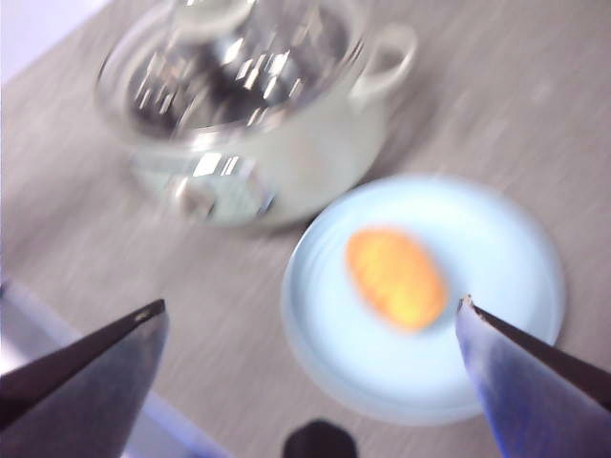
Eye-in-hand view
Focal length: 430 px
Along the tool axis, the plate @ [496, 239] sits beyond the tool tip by 20.7 cm.
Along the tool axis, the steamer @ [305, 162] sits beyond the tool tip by 21.8 cm.
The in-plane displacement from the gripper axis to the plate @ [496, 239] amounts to 14.9 cm to the right and 6.3 cm down.
